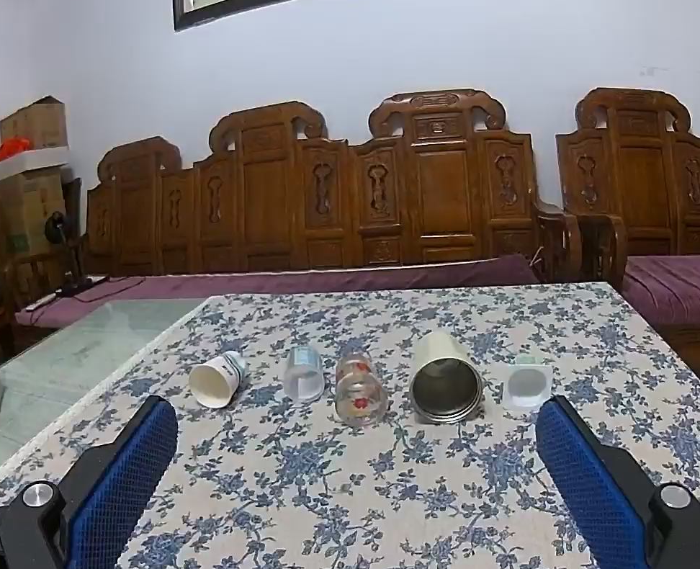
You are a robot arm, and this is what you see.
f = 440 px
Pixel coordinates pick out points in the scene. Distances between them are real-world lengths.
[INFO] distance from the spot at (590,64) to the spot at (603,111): 0.2 m
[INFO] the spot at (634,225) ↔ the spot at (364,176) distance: 1.1 m
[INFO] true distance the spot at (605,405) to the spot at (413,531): 0.3 m
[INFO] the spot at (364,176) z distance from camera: 1.7 m
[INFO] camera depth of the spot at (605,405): 0.5 m
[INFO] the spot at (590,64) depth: 1.4 m
